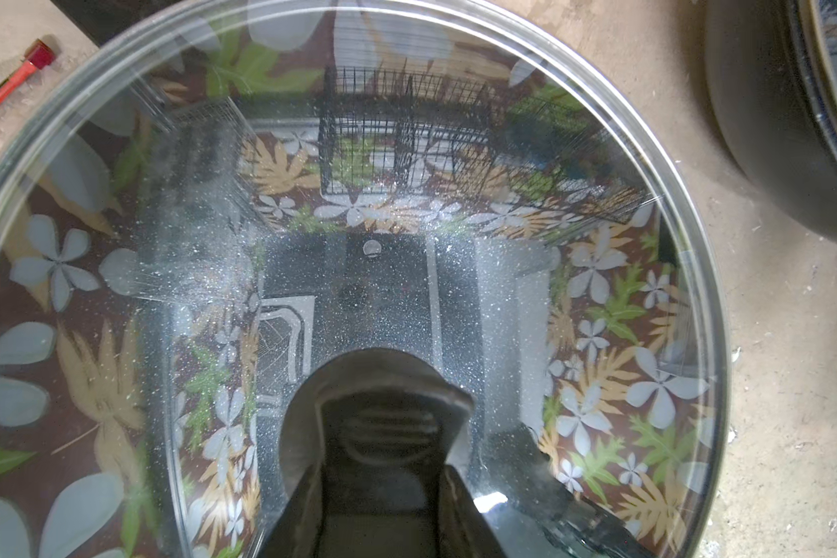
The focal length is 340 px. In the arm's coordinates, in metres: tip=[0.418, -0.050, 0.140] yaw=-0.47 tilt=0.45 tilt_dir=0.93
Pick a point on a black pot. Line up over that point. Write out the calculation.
Black pot: pixel (753, 44)
Spot straight below the gripper: (384, 486)
Offset right in the image: about 0.182 m
Offset up in the image: about 0.160 m
Image right, in the arm's axes = (cos(yaw), sin(yaw)) = (cos(-0.47), sin(-0.47)) = (0.892, -0.453)
Image up, in the arm's axes = (-sin(yaw), cos(yaw)) = (0.453, 0.892)
Move = offset right * image right + offset up * image up = 0.182 * (0.892, -0.453) + 0.160 * (0.453, 0.892) = (0.235, 0.060) m
New position = tip + move = (0.418, -0.050) + (0.235, 0.060) = (0.653, 0.010) m
Length of the move = sqrt(0.235^2 + 0.060^2) = 0.243 m
Lined up before the move (within 0.02 m)? 0.243 >= 0.02, so no
